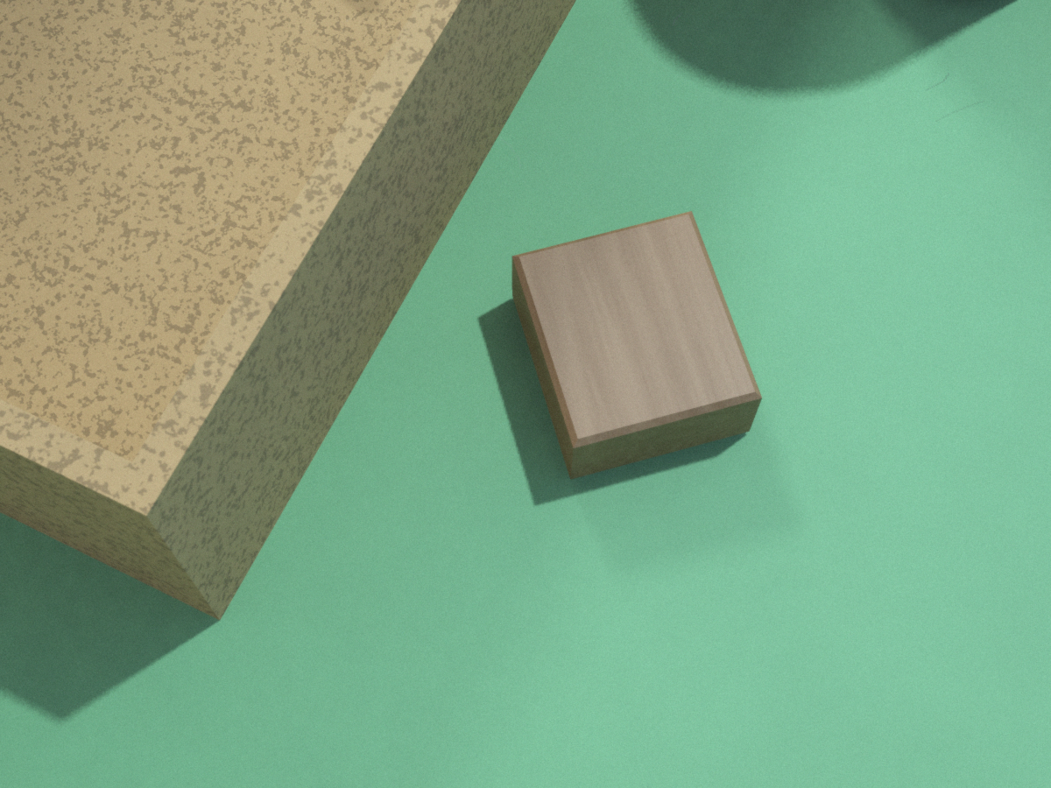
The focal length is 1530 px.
(1) Is point (421,151) located more distant from the camera compared to point (67,474)? Return a boolean.
Solution: True
(2) Is point (846,664) located more distant from the camera compared to point (567,40)? Return a boolean.
Solution: False
(3) Quick one: depth of point (55,517)?
Solution: Looks like 32.7 cm.
(4) From where this photo was taken, how far away is the block at (633,344)?
Solution: It's roughly 34.8 cm from the lens.
(5) Depth to point (604,369), please.
Solution: Estimated at 34.6 cm.
